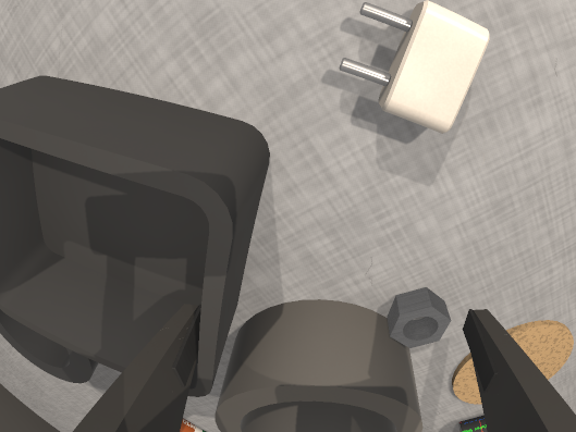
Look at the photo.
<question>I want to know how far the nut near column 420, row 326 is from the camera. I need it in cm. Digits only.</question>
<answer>15.3</answer>
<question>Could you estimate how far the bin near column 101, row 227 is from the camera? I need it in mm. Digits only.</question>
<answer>152</answer>
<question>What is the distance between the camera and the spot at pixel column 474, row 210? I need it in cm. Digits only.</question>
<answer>12.5</answer>
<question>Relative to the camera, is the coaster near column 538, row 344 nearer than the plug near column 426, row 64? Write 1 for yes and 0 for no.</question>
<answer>0</answer>
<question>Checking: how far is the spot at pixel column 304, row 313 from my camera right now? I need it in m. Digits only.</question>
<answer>0.151</answer>
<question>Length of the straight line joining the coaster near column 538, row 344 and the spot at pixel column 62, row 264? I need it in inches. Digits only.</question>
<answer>11.0</answer>
